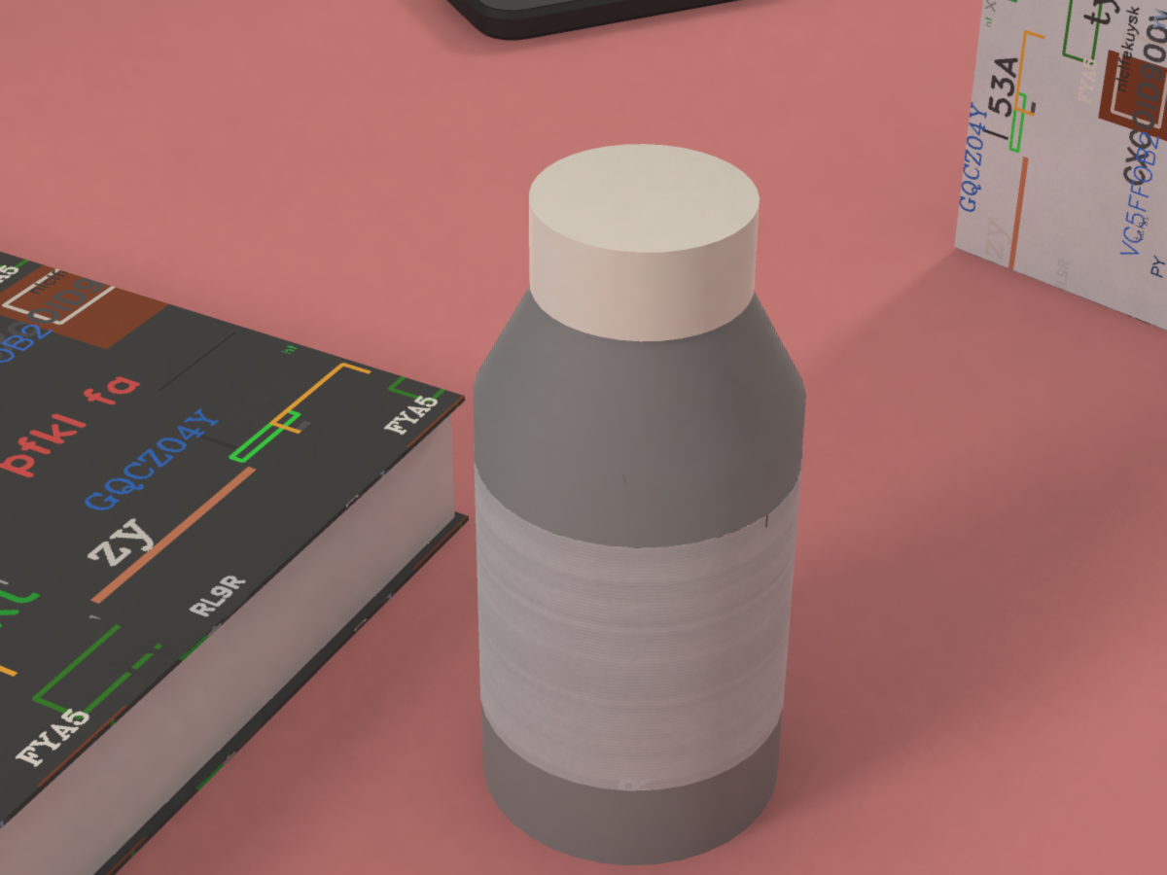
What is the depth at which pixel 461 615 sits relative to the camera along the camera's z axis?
1.203 ft

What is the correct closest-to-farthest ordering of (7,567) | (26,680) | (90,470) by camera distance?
(26,680), (7,567), (90,470)

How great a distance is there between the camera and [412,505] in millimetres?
373

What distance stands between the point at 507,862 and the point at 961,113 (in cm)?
27.3

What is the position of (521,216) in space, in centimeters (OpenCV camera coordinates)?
(-1.4, -4.9, 48.4)

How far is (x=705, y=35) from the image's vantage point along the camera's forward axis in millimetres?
566

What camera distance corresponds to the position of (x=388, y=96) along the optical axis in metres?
0.534

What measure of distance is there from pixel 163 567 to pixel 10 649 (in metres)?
0.028

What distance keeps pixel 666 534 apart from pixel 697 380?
0.069 feet

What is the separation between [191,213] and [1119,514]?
0.216 m

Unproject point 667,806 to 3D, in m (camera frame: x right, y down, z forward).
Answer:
(0.012, 0.053, 0.313)

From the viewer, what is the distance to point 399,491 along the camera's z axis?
367 millimetres

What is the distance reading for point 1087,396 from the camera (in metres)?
0.424

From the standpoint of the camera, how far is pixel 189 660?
0.322 meters

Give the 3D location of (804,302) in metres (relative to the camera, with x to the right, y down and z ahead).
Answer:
(0.046, -0.028, 0.453)

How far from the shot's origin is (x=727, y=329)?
28.2 centimetres

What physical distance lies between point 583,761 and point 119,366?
0.406ft

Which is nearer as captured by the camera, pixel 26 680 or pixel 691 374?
pixel 691 374

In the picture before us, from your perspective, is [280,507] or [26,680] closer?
[26,680]

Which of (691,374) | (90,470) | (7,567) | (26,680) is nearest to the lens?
(691,374)

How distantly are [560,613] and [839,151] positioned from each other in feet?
0.796

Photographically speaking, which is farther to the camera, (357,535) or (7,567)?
(357,535)

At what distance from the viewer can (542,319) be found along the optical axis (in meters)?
0.285
